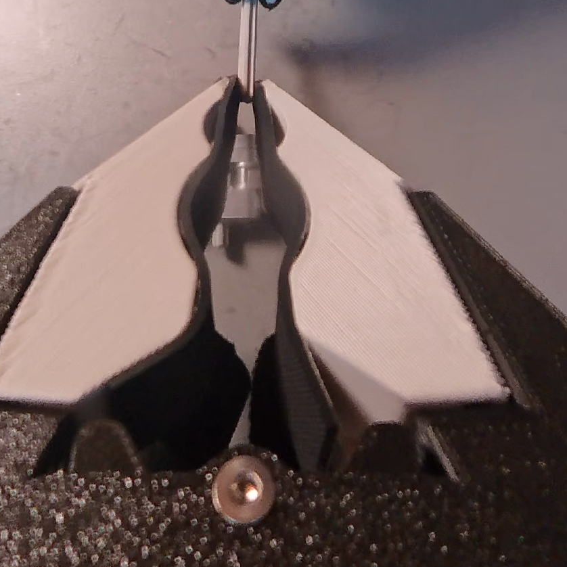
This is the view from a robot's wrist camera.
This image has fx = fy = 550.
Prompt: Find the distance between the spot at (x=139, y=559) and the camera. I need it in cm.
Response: About 5.5cm

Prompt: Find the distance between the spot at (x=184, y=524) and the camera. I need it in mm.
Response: About 56mm

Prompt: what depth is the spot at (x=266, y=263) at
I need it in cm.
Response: About 15.5cm

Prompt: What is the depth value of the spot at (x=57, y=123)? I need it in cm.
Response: About 15.9cm

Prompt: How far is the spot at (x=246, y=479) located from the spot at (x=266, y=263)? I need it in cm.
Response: About 9.7cm

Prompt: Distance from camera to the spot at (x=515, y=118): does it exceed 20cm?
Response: No

